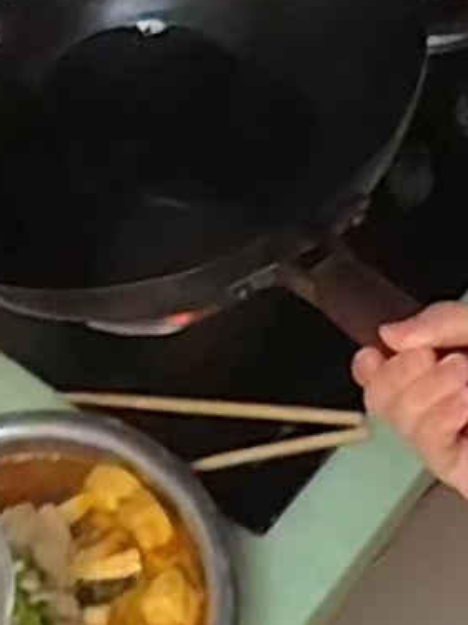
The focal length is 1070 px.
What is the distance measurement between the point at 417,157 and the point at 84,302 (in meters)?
0.415

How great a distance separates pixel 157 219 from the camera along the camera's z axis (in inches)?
28.55

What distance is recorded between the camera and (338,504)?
762mm

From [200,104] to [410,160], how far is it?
0.240 meters

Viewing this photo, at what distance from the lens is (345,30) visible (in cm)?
66.6

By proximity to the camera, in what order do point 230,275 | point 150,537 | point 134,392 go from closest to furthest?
point 230,275 < point 150,537 < point 134,392

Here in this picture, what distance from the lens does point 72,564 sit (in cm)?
69.2

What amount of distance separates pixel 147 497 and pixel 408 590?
0.822m

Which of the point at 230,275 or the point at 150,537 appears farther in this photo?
the point at 150,537

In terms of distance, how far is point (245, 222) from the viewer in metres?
0.721

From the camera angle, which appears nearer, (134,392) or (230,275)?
(230,275)

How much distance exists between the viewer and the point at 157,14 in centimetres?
69.0

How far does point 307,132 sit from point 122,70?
0.130 m

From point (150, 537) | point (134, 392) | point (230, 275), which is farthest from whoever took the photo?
point (134, 392)

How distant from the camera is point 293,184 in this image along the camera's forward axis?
0.712 metres

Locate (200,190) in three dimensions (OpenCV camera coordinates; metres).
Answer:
(-0.023, -0.083, 0.722)

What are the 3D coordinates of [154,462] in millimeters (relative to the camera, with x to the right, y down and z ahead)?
(-51, 97, 710)

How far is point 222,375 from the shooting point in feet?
2.696

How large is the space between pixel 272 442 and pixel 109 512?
0.140 metres

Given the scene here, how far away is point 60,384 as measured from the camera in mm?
848

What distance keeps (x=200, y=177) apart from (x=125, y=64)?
0.296 feet

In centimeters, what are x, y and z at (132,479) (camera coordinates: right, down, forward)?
(-6.6, 10.8, 71.6)
